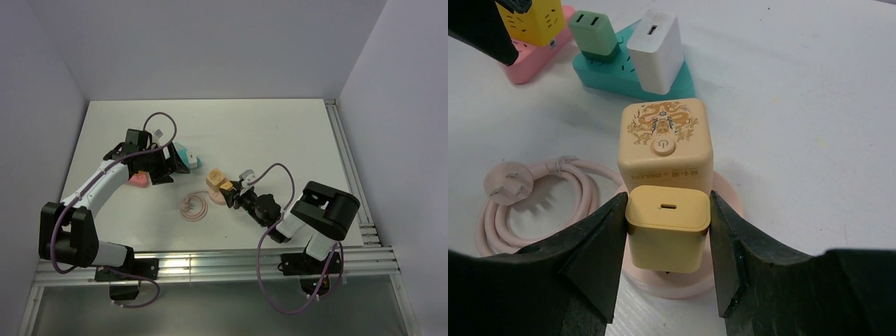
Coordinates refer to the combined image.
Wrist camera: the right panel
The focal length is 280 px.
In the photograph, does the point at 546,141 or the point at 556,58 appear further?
the point at 556,58

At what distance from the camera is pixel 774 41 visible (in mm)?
374

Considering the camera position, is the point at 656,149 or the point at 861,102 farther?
the point at 861,102

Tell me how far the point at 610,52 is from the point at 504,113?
149 mm

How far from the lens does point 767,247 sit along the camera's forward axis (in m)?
0.08

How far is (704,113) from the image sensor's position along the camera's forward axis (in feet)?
0.58

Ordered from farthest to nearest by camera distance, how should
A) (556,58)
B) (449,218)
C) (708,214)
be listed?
(556,58)
(449,218)
(708,214)

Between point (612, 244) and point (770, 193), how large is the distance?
16.6 centimetres

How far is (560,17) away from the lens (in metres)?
0.36

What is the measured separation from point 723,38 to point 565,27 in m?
0.22

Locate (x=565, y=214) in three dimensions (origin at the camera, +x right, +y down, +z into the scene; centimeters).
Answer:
(-9.7, 4.1, 23.9)

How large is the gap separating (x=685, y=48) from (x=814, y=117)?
19.7cm

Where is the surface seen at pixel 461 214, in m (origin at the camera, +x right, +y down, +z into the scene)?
(-0.196, 0.043, 0.246)

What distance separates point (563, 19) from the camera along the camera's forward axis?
37.2 cm

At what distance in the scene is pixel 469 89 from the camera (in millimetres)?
356

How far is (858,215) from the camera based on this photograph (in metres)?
0.22

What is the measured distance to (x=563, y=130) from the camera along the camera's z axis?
30.0 cm
